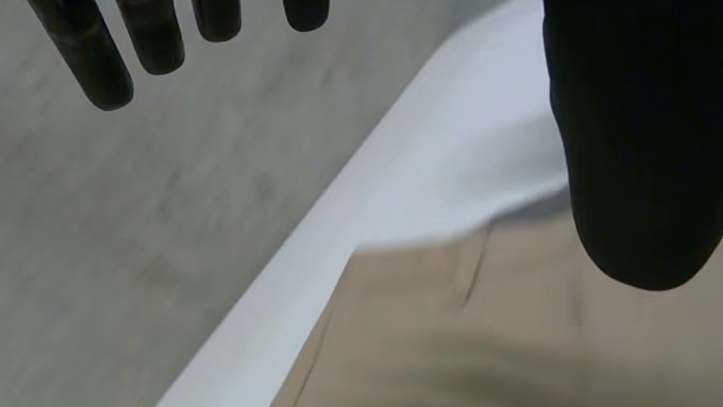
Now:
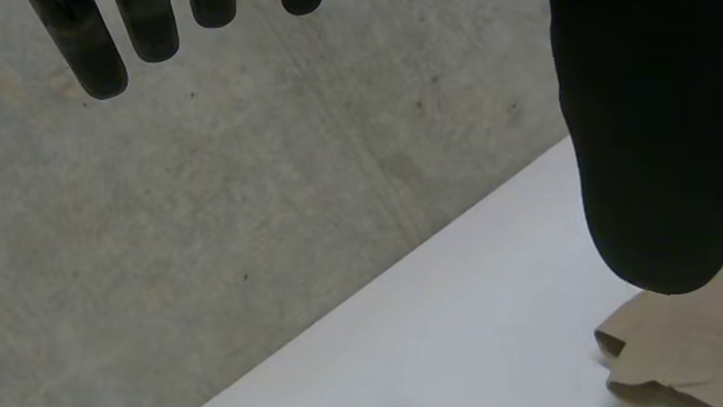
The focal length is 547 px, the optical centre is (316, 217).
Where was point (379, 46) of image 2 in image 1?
[105, 159]
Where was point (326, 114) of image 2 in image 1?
[63, 242]
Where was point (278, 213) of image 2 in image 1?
[31, 363]
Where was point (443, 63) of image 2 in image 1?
[178, 160]
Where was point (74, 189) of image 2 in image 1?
out of view
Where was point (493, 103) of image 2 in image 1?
[239, 187]
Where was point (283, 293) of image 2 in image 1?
out of view
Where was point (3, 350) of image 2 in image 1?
out of view
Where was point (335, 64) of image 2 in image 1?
[59, 188]
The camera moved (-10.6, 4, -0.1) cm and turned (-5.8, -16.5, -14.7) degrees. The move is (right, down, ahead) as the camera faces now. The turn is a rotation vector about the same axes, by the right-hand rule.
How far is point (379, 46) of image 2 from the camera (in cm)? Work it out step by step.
Match in image 1: (105, 159)
Lens distortion: small
Corrected for the turn = (105, 159) rotated by (5.8, 16.5, 14.7) degrees = (295, 77)
Disparity in x = 295 − 379 = -84 px
Pixels from centre = 295 − 316 = -21 px
Depth = (focal length × move right − pixels from centre × move ahead) / disparity = (547 × (-10.6) − (-21) × (-0.1)) / (-84) = (-5798.2 − 2.1) / (-84) = -5800.3 / (-84) = 69.1 cm
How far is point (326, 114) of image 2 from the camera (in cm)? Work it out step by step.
Match in image 1: (63, 242)
Lens distortion: small
Corrected for the turn = (63, 242) rotated by (5.8, 16.5, 14.7) degrees = (242, 146)
Disparity in x = 242 − 326 = -84 px
Pixels from centre = 242 − 316 = -74 px
Depth = (focal length × move right − pixels from centre × move ahead) / disparity = (547 × (-10.6) − (-74) × (-0.1)) / (-84) = (-5798.2 − 7.4) / (-84) = -5805.6 / (-84) = 69.1 cm
